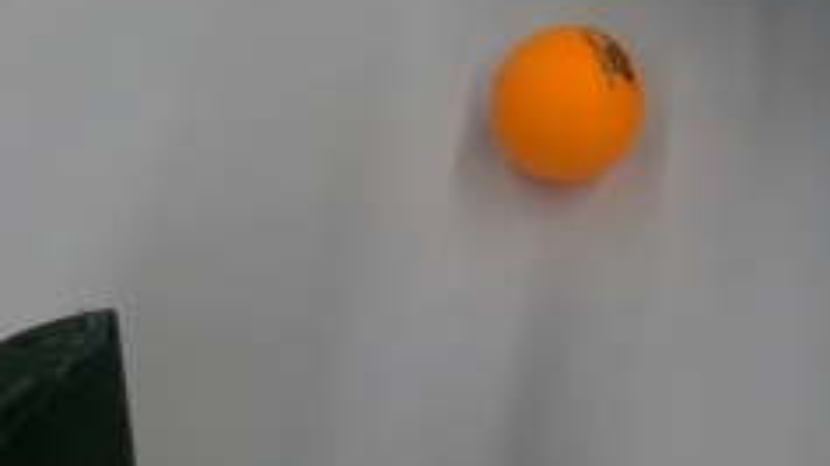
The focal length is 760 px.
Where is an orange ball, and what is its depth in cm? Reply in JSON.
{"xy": [572, 85], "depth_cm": 18.6}
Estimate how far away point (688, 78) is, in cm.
22.6
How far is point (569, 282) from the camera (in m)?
0.21
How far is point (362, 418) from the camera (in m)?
0.20
